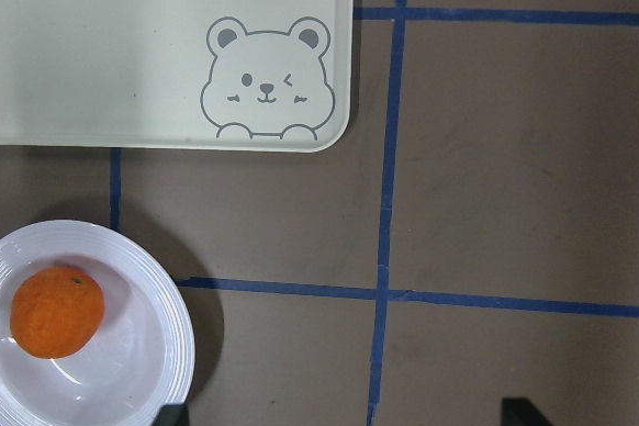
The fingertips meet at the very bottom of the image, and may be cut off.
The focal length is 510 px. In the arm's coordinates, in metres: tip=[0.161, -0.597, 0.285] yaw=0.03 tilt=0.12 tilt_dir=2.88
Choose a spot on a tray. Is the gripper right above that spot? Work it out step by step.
Tray: at (208, 57)
Spot straight below the gripper: (355, 267)
Offset right in the image: about -0.122 m
Offset up in the image: about 0.184 m
Image right, in the arm's axes = (cos(yaw), sin(yaw)) = (cos(0.03), sin(0.03)) = (1.000, 0.030)
Image up, in the arm's axes = (-sin(yaw), cos(yaw)) = (-0.030, 1.000)
Move = offset right * image right + offset up * image up = -0.122 * (1.000, 0.030) + 0.184 * (-0.030, 1.000) = (-0.128, 0.180) m
New position = tip + move = (0.161, -0.597) + (-0.128, 0.180) = (0.033, -0.417) m
Length of the move = sqrt((-0.128)^2 + 0.180^2) = 0.221 m
Lined up (within 0.02 m)? 0.221 >= 0.02, so no
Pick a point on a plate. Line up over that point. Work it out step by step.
Plate: at (88, 404)
Spot straight below the gripper: (355, 267)
Offset right in the image: about -0.251 m
Offset up in the image: about -0.125 m
Image right, in the arm's axes = (cos(yaw), sin(yaw)) = (cos(0.03), sin(0.03)) = (1.000, 0.030)
Image up, in the arm's axes = (-sin(yaw), cos(yaw)) = (-0.030, 1.000)
Move = offset right * image right + offset up * image up = -0.251 * (1.000, 0.030) + (-0.125) * (-0.030, 1.000) = (-0.247, -0.133) m
New position = tip + move = (0.161, -0.597) + (-0.247, -0.133) = (-0.086, -0.730) m
Length of the move = sqrt((-0.247)^2 + (-0.133)^2) = 0.281 m
Already lined up (within 0.02 m)? 0.281 >= 0.02, so no
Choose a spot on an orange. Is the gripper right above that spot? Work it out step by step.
Orange: at (58, 304)
Spot straight below the gripper: (355, 267)
Offset right in the image: about -0.237 m
Offset up in the image: about -0.017 m
Image right, in the arm's axes = (cos(yaw), sin(yaw)) = (cos(0.03), sin(0.03)) = (1.000, 0.030)
Image up, in the arm's axes = (-sin(yaw), cos(yaw)) = (-0.030, 1.000)
Move = offset right * image right + offset up * image up = -0.237 * (1.000, 0.030) + (-0.017) * (-0.030, 1.000) = (-0.236, -0.024) m
New position = tip + move = (0.161, -0.597) + (-0.236, -0.024) = (-0.075, -0.621) m
Length of the move = sqrt((-0.236)^2 + (-0.024)^2) = 0.237 m
Lined up (within 0.02 m)? 0.237 >= 0.02, so no
